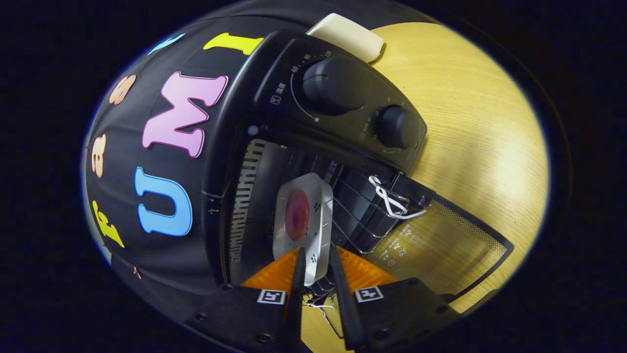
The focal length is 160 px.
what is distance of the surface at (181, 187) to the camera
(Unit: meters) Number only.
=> 0.466
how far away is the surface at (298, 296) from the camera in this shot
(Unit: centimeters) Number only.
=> 6.4
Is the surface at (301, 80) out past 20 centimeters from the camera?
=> no
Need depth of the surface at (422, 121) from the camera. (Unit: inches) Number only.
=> 4.8
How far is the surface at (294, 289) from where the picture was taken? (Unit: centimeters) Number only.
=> 7.1
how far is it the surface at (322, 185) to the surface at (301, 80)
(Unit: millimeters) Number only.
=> 124
